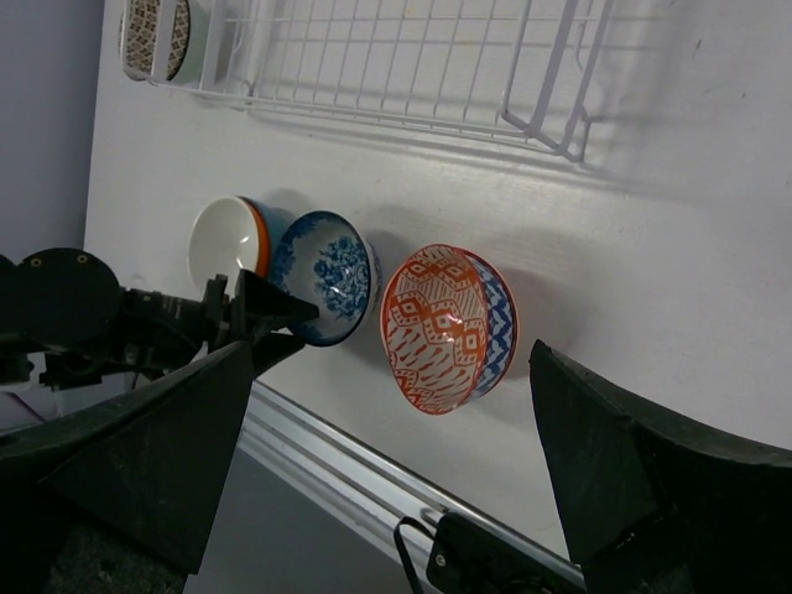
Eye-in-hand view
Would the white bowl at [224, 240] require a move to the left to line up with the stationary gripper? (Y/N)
N
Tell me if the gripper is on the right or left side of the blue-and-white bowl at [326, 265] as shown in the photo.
Right
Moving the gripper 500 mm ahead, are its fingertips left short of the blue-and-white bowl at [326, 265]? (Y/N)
N
